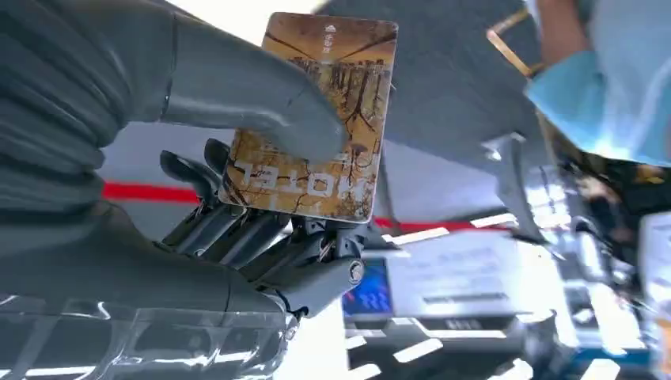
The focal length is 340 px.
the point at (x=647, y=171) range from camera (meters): 1.46
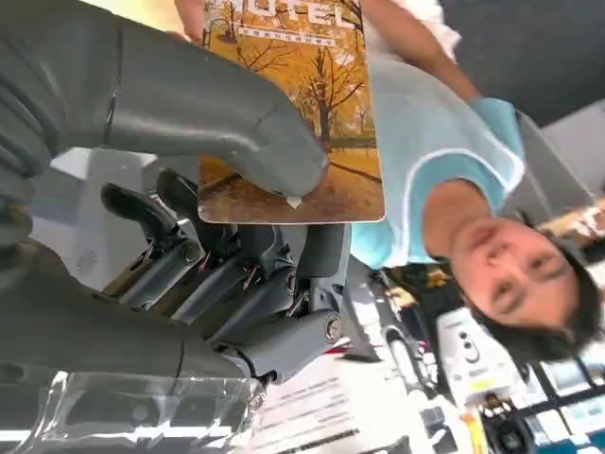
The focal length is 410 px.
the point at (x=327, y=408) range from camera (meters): 7.23
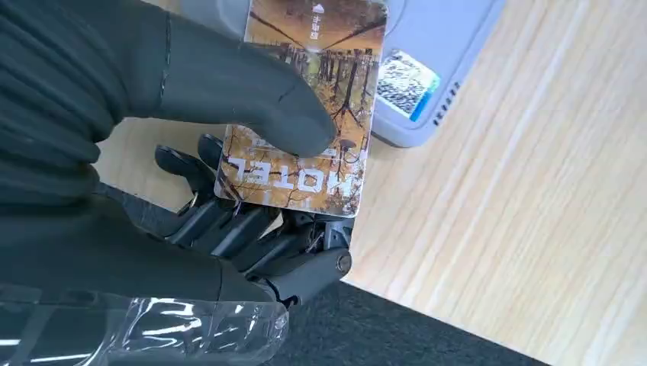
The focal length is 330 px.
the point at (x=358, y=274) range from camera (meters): 0.18
